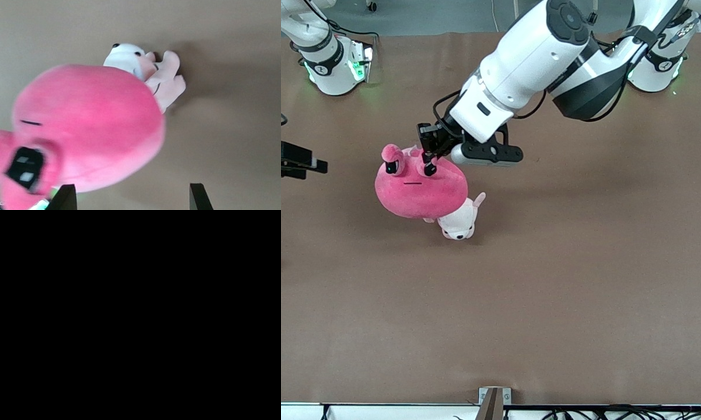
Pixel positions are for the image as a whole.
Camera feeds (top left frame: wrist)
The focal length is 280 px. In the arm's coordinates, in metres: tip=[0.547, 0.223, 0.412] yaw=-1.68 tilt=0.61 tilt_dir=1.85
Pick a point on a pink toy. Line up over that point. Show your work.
Pink toy: pixel (92, 129)
Where the gripper would land: (269, 63)
Gap right in the image ≈ -0.107 m
Gap up in the image ≈ -0.017 m
Image right, in the arm's axes = (cos(yaw), sin(yaw)) = (cos(-1.68), sin(-1.68)) = (-0.109, -0.994)
Image up, in the arm's axes = (-sin(yaw), cos(yaw)) = (0.994, -0.109)
Move = gap right × image right + gap up × image up = -0.107 × (-0.109, -0.994) + (-0.017) × (0.994, -0.109) = (-0.005, 0.108) m
Goal = tip + move = (0.547, 0.223) + (-0.005, 0.108) = (0.542, 0.331) m
Length of the move = √((-0.005)² + 0.108²) = 0.108 m
Lined up to begin with (within 0.02 m)? 0.108 ≥ 0.02, so no
